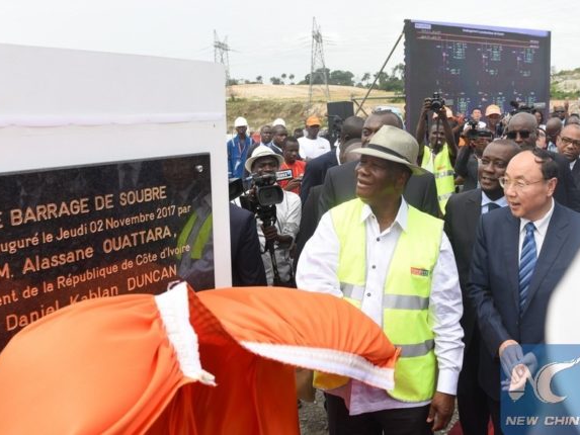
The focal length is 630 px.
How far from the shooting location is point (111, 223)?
182cm

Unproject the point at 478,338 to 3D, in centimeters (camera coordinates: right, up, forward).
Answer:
(100, -64, 334)

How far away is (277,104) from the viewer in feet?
128

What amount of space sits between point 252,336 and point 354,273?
1.12 metres

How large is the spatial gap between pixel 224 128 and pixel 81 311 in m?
1.02

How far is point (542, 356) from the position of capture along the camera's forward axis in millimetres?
2482

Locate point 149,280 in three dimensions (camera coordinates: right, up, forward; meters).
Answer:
(-0.44, -0.20, 1.96)

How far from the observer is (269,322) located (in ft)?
4.78

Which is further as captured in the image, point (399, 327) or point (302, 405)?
point (302, 405)

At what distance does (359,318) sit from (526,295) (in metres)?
1.24

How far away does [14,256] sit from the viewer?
61.7 inches

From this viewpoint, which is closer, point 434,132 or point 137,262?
point 137,262

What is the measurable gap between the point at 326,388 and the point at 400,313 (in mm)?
403

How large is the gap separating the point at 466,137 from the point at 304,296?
167 inches

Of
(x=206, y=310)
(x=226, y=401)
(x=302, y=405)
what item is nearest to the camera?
(x=206, y=310)

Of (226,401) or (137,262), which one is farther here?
(137,262)

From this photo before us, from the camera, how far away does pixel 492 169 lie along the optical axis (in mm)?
3505

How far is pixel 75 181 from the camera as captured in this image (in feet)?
5.57

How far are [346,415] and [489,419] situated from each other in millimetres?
1255

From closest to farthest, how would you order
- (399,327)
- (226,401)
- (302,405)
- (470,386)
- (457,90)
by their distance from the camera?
(226,401)
(399,327)
(470,386)
(302,405)
(457,90)

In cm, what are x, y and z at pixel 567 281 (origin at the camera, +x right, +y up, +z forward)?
(101, -24, 230)

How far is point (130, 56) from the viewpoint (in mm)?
1842

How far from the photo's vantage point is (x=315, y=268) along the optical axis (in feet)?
8.07
